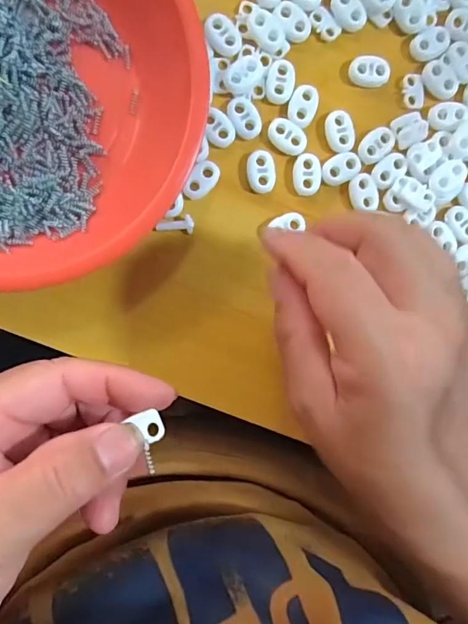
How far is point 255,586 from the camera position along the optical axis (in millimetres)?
187

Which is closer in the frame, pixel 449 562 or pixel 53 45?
pixel 449 562

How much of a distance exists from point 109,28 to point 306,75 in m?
0.107

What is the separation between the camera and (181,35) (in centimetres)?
21.7

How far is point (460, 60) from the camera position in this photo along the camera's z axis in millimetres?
250

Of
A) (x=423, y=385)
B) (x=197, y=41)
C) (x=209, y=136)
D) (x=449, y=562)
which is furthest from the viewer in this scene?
(x=209, y=136)

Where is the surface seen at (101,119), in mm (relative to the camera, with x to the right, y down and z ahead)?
(-69, -101, 236)

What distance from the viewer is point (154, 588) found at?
0.198 meters

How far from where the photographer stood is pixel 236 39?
23.8 cm

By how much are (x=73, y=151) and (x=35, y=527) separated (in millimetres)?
178

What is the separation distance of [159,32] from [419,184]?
0.513 feet

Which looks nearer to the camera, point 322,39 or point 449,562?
point 449,562

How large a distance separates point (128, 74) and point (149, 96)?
1.7cm

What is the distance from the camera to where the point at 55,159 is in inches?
9.13

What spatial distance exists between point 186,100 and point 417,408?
176 mm

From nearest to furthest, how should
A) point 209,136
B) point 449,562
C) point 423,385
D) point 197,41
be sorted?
1. point 423,385
2. point 449,562
3. point 197,41
4. point 209,136

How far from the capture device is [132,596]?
19.6 centimetres

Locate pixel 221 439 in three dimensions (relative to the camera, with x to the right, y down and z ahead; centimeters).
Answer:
(-0.8, 8.8, 30.9)

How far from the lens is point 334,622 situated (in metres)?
0.167

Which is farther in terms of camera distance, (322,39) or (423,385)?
(322,39)

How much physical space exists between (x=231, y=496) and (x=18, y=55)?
0.257 m

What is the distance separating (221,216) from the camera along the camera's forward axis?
0.248 m

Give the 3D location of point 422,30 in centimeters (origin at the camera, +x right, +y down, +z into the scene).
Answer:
(10.4, -15.5, 24.7)
